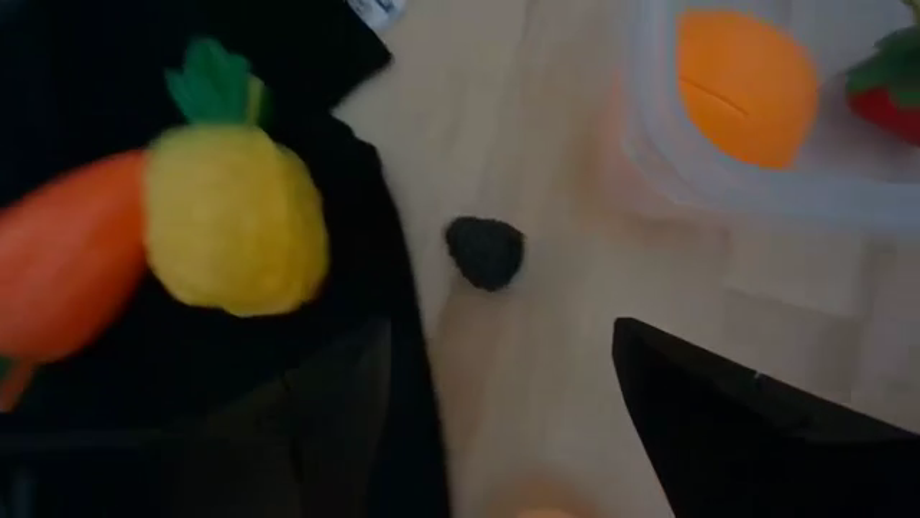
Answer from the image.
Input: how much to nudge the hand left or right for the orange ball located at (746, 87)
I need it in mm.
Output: 64 mm to the right
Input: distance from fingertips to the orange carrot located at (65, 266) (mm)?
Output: 129 mm
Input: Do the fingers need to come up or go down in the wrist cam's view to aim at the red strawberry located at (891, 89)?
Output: up
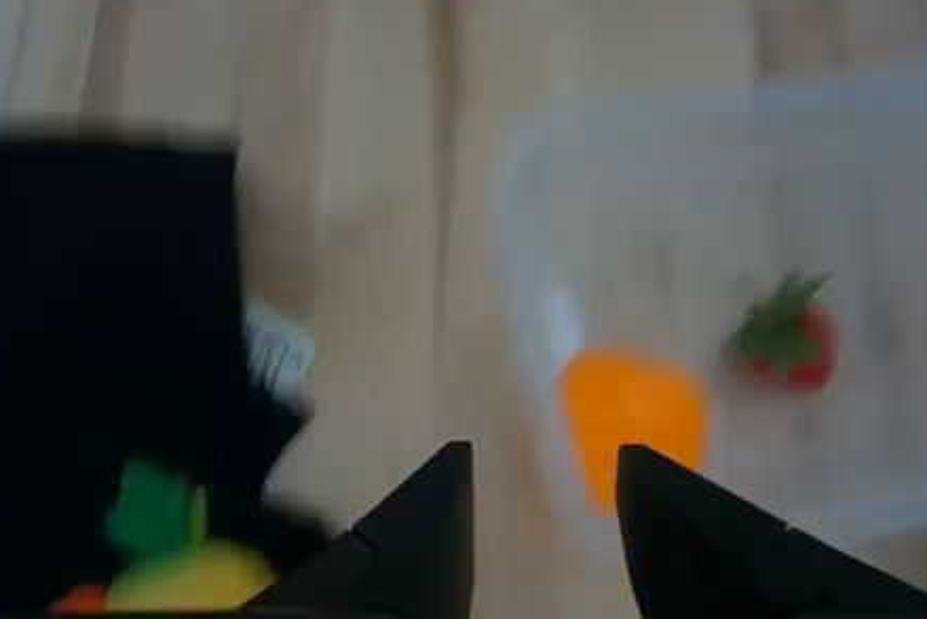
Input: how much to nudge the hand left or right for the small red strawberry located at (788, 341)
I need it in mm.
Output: 96 mm to the right
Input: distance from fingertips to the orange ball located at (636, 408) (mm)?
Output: 102 mm
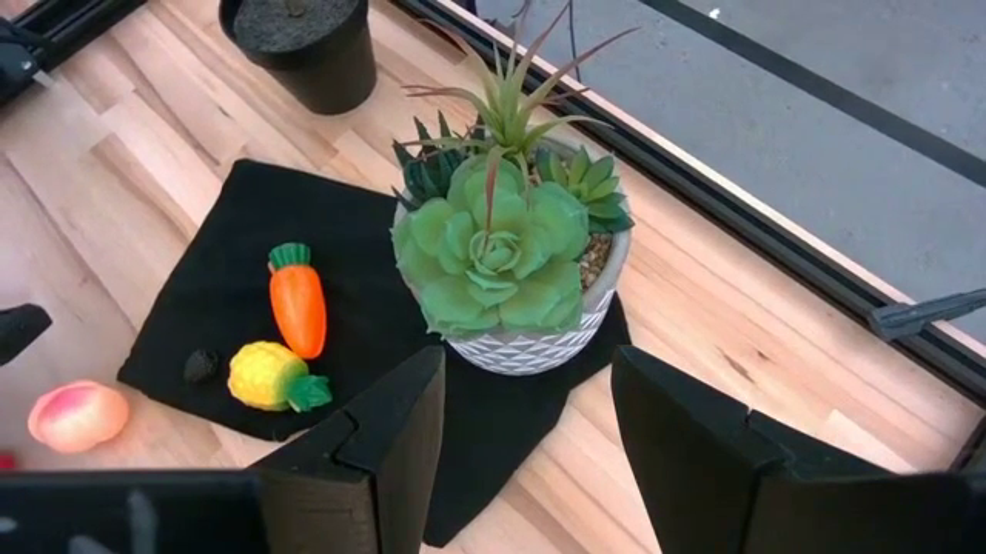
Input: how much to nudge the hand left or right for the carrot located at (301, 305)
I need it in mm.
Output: 154 mm to the left
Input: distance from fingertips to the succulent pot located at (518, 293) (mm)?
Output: 137 mm
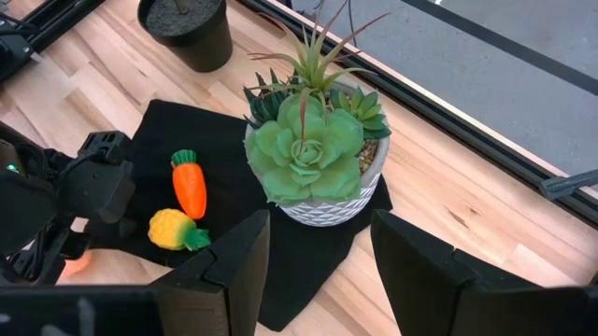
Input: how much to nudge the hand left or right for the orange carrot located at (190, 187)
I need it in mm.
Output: 146 mm to the left
